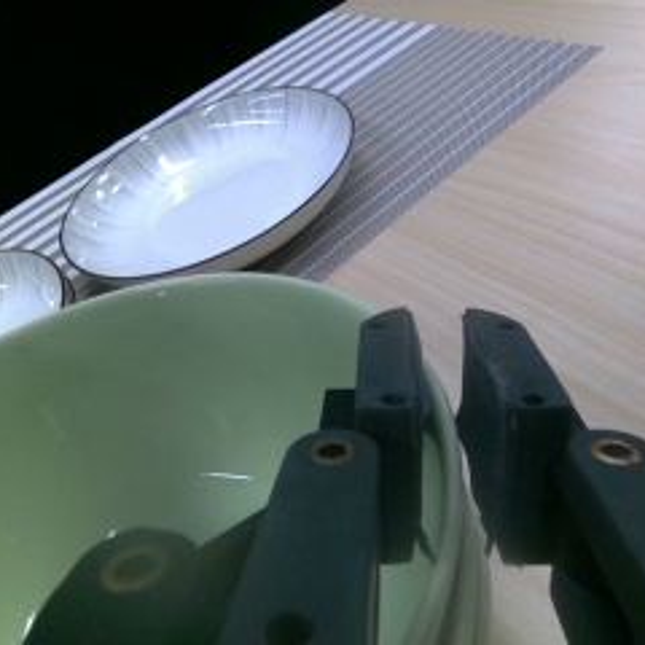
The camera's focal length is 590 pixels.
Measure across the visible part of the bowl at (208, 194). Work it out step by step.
Actual span ~ 17.4 cm
Opposite edges: (71, 261), (352, 120)
Apparent span = sqrt((352 - 71)**2 + (261 - 120)**2) = 314 px
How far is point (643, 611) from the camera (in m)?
0.050
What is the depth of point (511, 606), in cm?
17.0
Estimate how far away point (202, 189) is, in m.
0.391
